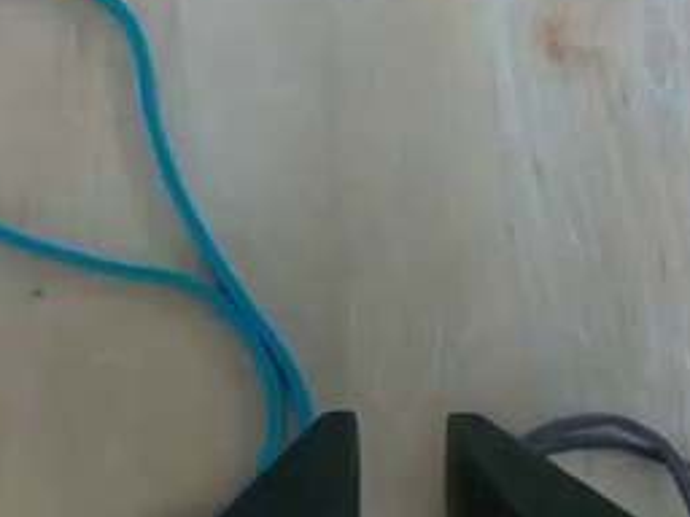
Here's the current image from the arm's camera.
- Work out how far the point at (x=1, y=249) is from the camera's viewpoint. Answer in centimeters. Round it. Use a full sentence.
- The estimated depth of the point at (x=1, y=249) from the camera is 12 centimeters.
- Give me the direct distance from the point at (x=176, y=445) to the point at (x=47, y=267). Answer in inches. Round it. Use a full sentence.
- A string stretched from the point at (x=176, y=445) to the point at (x=47, y=267) would measure 1 inch.
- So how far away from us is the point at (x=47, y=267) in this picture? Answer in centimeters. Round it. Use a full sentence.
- The camera is separated from the point at (x=47, y=267) by 12 centimeters.
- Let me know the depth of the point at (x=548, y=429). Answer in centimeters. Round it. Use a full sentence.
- The point at (x=548, y=429) sits 12 centimeters from the camera.
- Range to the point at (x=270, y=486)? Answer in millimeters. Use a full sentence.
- The camera is separated from the point at (x=270, y=486) by 80 millimeters.
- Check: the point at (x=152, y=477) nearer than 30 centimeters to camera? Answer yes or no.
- yes
